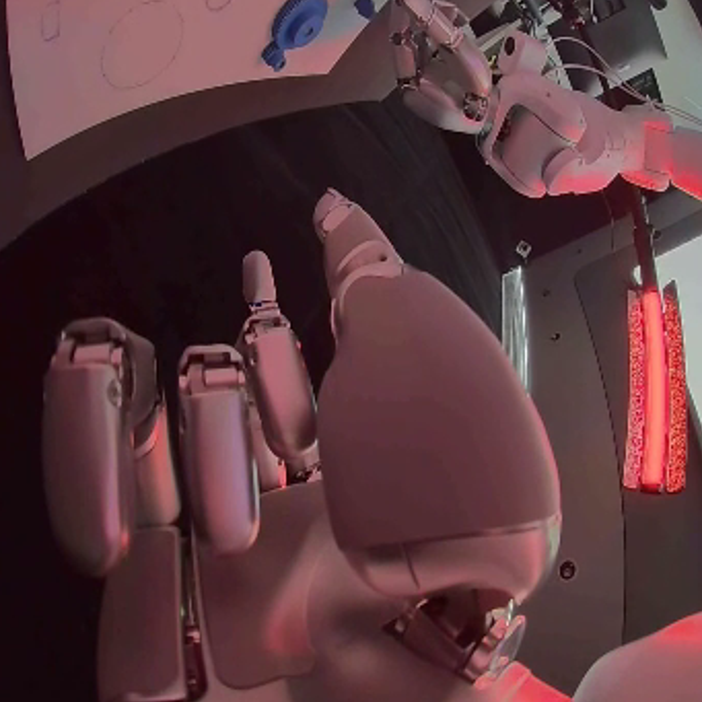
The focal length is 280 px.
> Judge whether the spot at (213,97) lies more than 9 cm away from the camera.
yes
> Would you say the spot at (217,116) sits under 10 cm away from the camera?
no
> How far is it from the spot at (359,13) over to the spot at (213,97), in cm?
18.2
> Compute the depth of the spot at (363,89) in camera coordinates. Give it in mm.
513
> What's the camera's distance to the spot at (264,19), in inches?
6.4
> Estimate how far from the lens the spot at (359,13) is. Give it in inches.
8.5
